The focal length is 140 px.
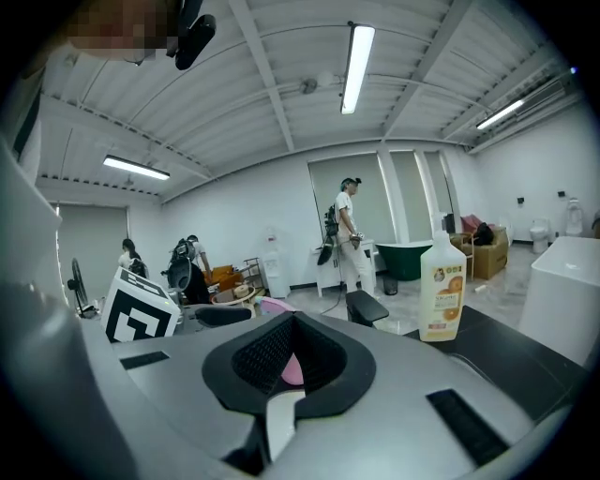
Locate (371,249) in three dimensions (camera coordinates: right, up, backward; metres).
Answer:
(1.135, -0.155, -2.069)

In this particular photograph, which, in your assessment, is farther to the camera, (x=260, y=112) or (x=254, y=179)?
(x=254, y=179)

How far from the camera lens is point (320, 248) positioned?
7.050 ft

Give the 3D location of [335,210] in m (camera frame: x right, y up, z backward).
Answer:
(0.469, 0.382, -1.786)

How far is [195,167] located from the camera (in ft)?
7.055

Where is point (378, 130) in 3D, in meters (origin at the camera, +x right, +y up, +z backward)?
(1.533, 2.114, -2.129)

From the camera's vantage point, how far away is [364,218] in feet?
8.449

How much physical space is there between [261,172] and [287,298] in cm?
245.0

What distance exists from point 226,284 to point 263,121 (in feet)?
8.816

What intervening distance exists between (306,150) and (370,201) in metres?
1.623

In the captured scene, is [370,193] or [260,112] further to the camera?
[370,193]

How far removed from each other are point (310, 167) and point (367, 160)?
117.4cm

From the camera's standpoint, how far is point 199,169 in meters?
2.250

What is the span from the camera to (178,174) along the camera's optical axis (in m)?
2.298

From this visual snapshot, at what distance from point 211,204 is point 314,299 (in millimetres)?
2828

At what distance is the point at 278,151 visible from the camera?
2383 mm

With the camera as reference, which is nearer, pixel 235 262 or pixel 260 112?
pixel 260 112

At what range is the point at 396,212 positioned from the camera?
239.3 centimetres

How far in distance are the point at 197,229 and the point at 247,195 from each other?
56.48 inches

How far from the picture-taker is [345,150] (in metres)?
2.494

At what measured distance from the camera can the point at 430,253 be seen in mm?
238
